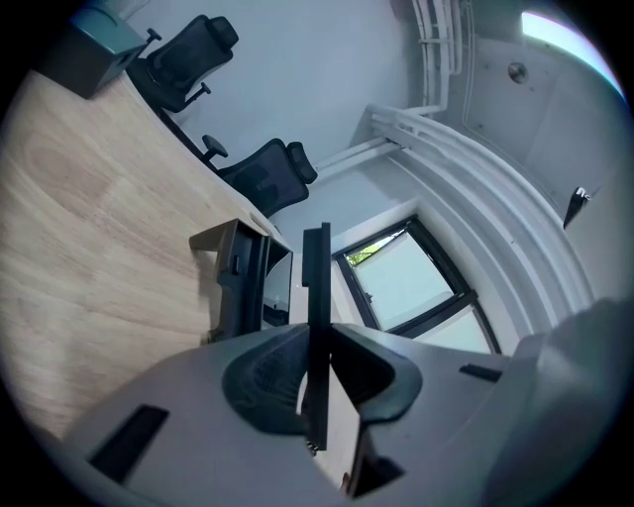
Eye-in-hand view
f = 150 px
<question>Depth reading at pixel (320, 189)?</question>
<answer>156.4 centimeters</answer>
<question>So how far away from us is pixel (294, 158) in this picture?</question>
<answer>101.5 centimeters</answer>
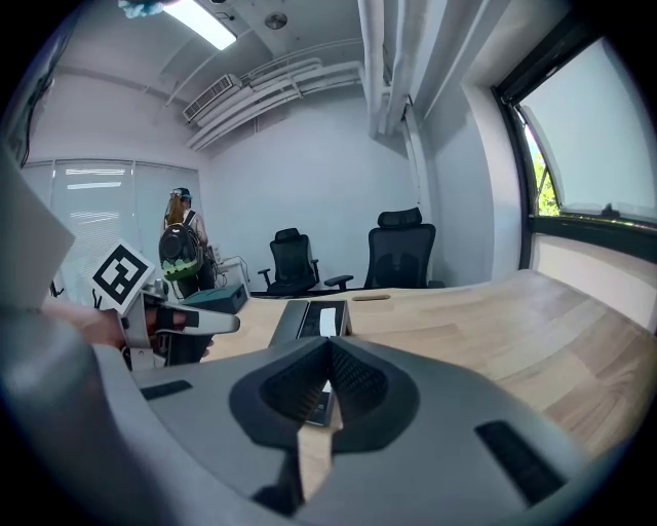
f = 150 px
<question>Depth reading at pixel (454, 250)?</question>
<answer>110.0 centimeters</answer>
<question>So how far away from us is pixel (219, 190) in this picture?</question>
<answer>204.1 centimeters</answer>
